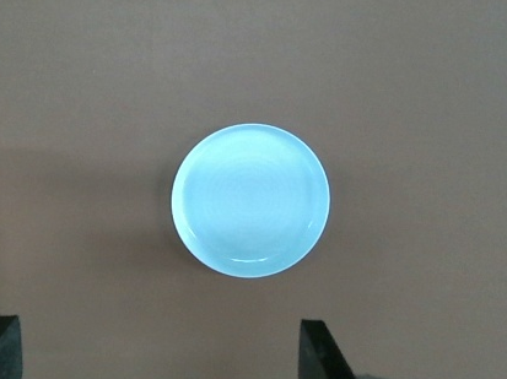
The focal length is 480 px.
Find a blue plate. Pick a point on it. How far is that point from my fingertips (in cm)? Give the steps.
Where the fingertips would meet: at (164, 330), depth ~ 16.4 cm
Blue plate: at (251, 187), depth ~ 56.9 cm
Ahead = object depth - fingertip depth = 56.9 - 16.4 = 40.5 cm
Right of the fingertips ~ 7.7 cm
Down from the fingertips ~ -2.5 cm
Straight-line distance = sqrt(ahead**2 + right**2 + down**2) = sqrt(40.5**2 + 7.7**2 + (-2.5)**2) = 41.3 cm
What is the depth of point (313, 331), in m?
0.137
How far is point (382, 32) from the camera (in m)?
0.550
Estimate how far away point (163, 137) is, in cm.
56.6
